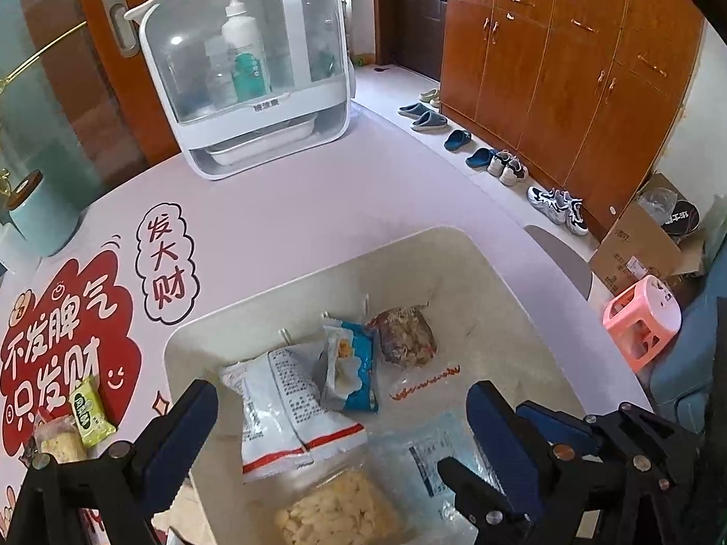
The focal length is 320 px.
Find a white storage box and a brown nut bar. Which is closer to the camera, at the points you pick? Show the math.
White storage box: at (248, 70), depth ≈ 32.5 cm
Brown nut bar: at (405, 342), depth ≈ 24.6 cm
Compare the depths: 24.6 < 32.5
Closer: brown nut bar
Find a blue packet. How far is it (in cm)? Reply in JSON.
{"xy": [351, 370], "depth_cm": 23.9}
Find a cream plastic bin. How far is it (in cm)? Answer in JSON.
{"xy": [492, 280], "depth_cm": 21.3}
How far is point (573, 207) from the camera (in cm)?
122.2
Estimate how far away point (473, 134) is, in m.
1.669
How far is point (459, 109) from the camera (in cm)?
165.7
